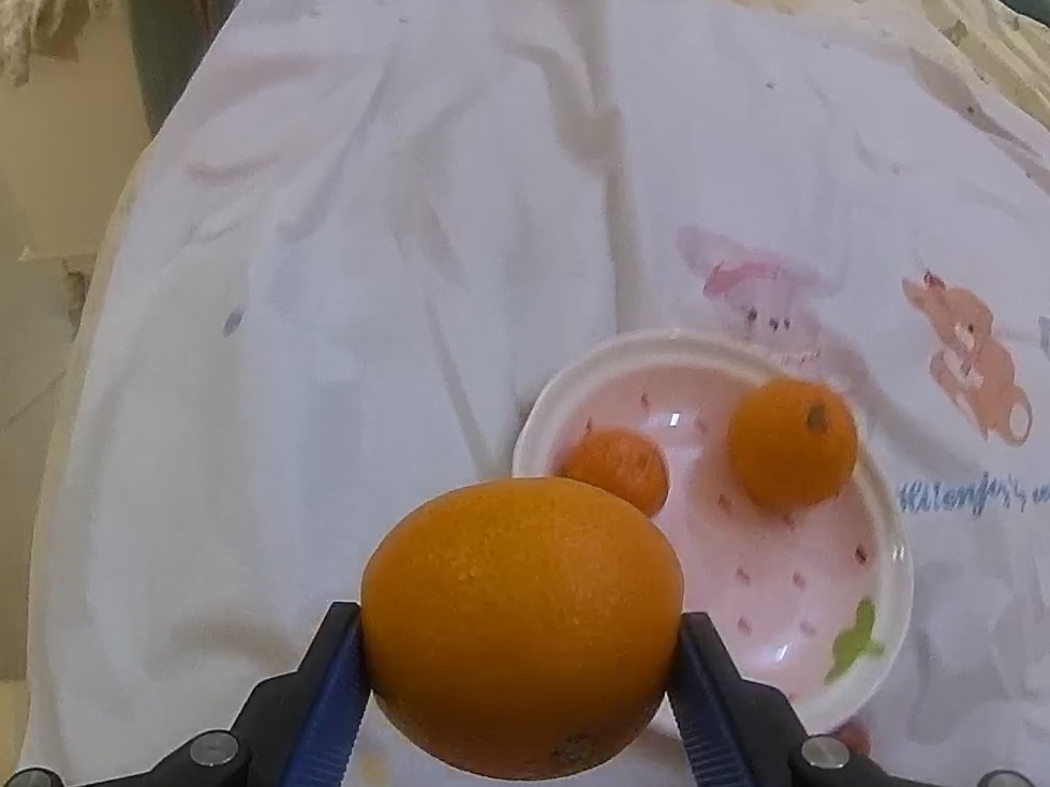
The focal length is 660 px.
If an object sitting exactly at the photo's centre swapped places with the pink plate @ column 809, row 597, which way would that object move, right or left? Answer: right
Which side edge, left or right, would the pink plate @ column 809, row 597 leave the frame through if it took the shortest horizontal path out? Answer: right
